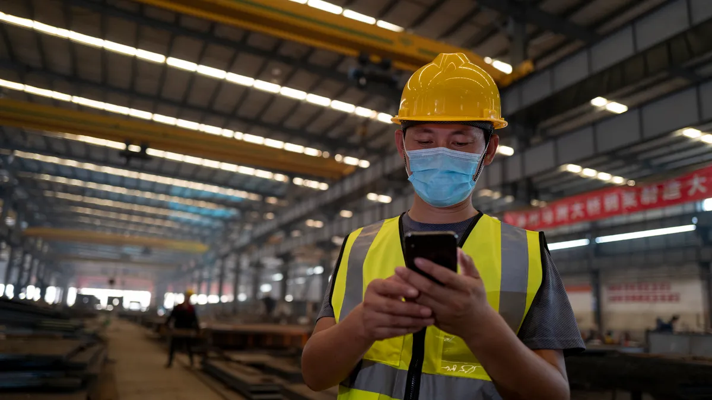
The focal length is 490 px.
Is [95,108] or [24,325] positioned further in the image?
[95,108]

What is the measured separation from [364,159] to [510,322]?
20761mm

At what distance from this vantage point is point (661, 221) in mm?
22312

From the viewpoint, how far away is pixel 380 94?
13578 millimetres

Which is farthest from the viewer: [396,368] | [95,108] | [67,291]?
[67,291]

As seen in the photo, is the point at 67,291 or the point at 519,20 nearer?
the point at 519,20

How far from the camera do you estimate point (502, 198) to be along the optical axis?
26.5 metres

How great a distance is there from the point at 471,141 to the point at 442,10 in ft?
41.2

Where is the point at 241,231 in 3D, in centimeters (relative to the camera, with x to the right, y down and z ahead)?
(-816, 225, 3522)

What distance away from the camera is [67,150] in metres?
25.3

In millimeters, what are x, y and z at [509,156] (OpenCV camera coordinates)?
(4454, -1275, 14312)

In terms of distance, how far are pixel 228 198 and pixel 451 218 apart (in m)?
31.1

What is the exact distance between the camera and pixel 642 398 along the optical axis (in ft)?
21.3

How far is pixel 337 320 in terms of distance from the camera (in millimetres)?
1455

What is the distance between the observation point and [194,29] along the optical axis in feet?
47.7

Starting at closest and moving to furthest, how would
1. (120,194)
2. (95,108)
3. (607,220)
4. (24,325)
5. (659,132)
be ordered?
1. (659,132)
2. (24,325)
3. (95,108)
4. (607,220)
5. (120,194)

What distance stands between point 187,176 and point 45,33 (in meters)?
13.4

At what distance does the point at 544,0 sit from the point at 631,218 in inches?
747

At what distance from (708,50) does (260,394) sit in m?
10.1

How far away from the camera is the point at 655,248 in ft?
79.5

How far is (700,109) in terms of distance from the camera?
970 centimetres

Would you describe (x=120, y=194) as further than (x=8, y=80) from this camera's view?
Yes

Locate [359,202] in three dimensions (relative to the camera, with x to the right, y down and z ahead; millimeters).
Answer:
(209, 129, 26750)
